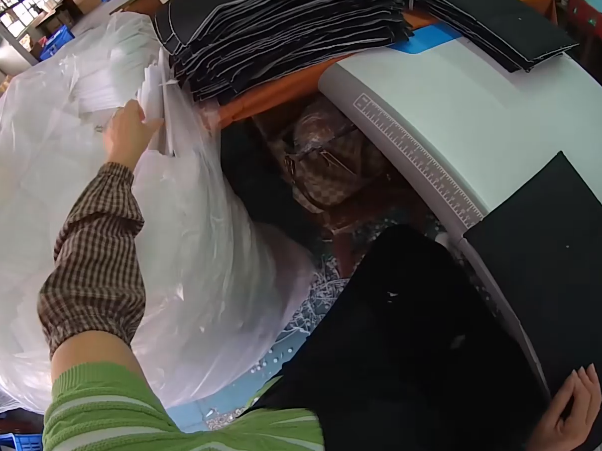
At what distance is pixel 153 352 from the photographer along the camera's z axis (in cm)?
36.2

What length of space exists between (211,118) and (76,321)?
35.5cm

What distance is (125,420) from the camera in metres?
0.142

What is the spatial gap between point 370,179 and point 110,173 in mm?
541

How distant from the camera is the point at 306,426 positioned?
22.9 centimetres

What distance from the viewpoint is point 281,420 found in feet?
0.800

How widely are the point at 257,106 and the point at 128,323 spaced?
368mm

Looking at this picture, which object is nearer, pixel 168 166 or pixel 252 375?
pixel 168 166

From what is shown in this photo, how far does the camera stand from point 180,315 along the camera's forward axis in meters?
0.373

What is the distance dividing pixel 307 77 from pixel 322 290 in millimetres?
779

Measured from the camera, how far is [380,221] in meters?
1.112

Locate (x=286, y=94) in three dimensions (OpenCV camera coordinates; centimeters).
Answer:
(-2.1, -21.5, 46.8)

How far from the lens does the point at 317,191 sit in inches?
26.62

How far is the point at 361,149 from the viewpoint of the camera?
60.7 cm

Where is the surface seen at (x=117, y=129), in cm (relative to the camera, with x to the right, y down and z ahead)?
(-25.9, -14.3, 36.8)

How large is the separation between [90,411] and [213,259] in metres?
0.305

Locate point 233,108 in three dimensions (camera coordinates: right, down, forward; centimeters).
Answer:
(-10.5, -18.8, 45.6)

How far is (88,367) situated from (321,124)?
550 millimetres

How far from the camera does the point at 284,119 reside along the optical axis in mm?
665
